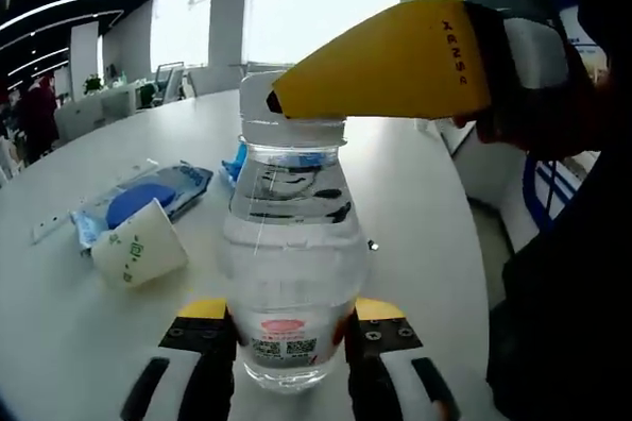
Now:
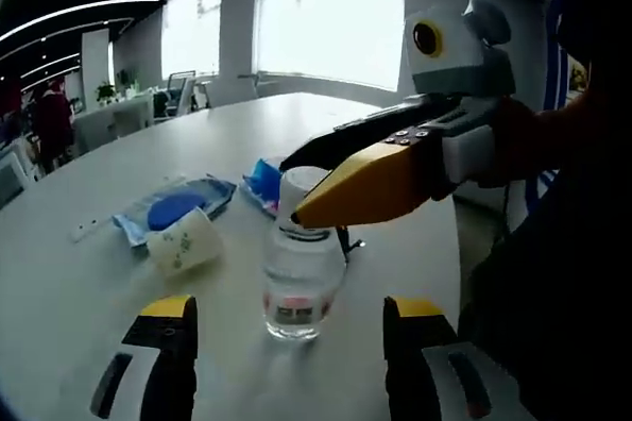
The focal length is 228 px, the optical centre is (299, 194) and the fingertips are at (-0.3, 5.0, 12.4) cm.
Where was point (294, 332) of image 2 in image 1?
[287, 377]
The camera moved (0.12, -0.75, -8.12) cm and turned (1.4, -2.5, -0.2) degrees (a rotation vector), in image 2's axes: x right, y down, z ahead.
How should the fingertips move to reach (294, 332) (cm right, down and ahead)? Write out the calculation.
Match in image 1: (287, 377)
Lens distortion: too large to triangulate
Depth ≈ 16.6 cm
Right of the camera ≈ -0.4 cm
Down from the camera ≈ 11.6 cm
Offset = (right, down, depth) - fingertips = (-0.4, 11.6, 16.6) - (-0.3, 5.0, 12.4) = (-0.1, 6.6, 4.2) cm
Between the fingers? no
